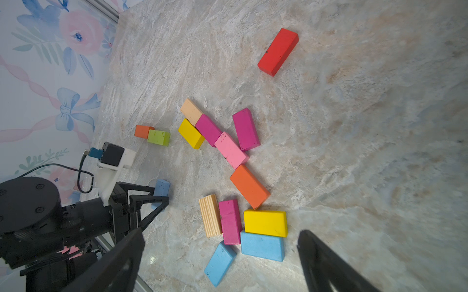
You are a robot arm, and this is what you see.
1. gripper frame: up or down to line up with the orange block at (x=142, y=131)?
down
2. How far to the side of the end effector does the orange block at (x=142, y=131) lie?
left 20.6 cm
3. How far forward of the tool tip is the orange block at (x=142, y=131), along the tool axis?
32.0 cm
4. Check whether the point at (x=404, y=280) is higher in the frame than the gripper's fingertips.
no
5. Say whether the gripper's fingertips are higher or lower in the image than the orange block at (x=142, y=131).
lower
